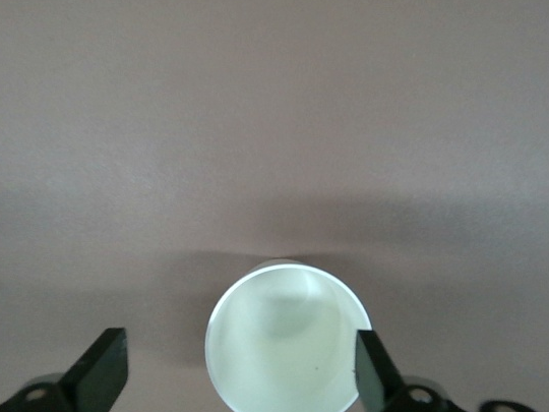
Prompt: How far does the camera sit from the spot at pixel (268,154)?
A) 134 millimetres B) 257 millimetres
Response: B

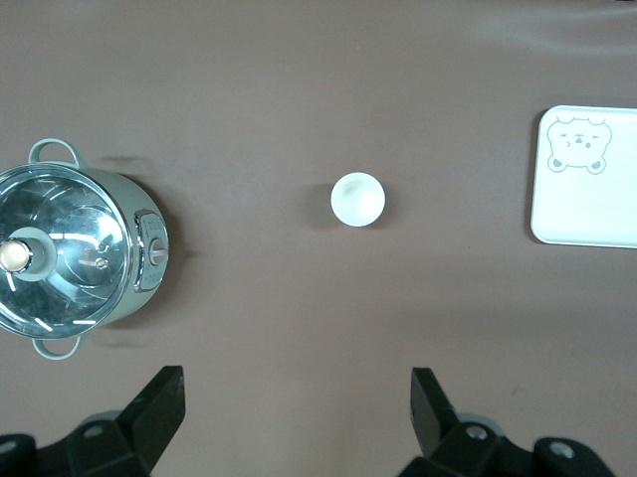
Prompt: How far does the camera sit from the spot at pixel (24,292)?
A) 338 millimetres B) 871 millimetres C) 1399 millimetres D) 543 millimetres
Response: D

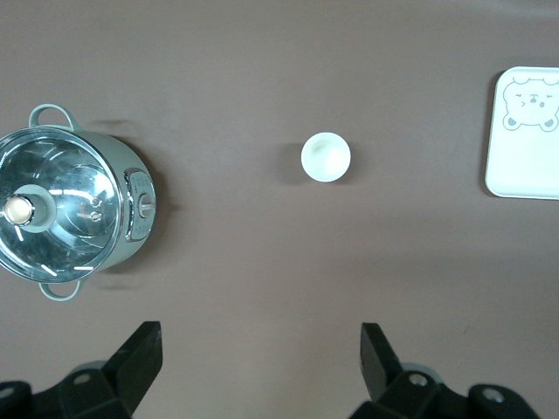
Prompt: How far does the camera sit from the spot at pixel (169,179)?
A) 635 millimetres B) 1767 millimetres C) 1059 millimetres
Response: A

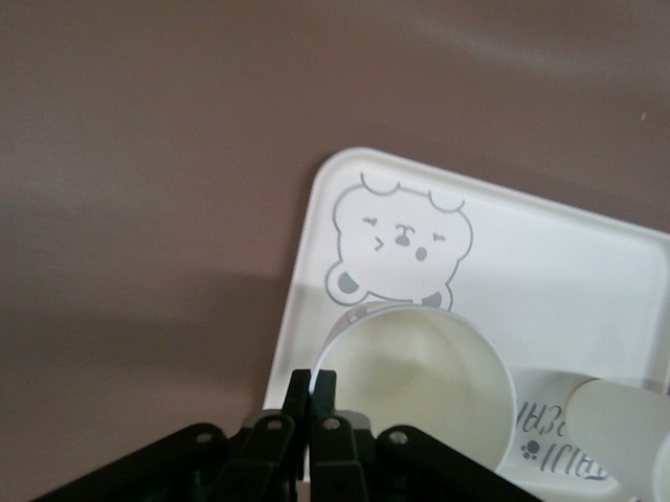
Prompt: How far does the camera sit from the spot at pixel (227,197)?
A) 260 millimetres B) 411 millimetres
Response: A

